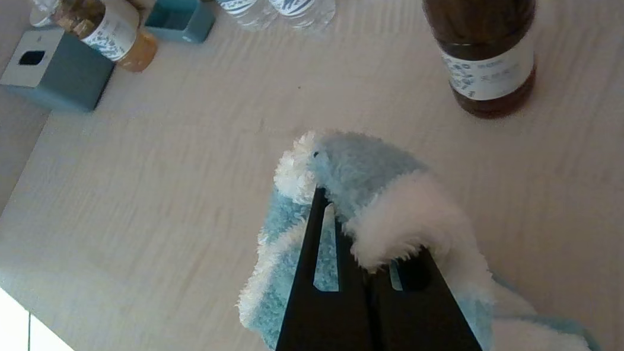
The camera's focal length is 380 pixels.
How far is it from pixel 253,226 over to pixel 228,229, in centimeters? 3.6 centimeters.
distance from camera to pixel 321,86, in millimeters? 448 millimeters.
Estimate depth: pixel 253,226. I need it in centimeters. 42.3 centimeters.
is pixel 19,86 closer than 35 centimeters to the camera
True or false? False.
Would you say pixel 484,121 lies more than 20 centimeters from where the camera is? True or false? True.
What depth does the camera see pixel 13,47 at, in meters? 0.706 meters.
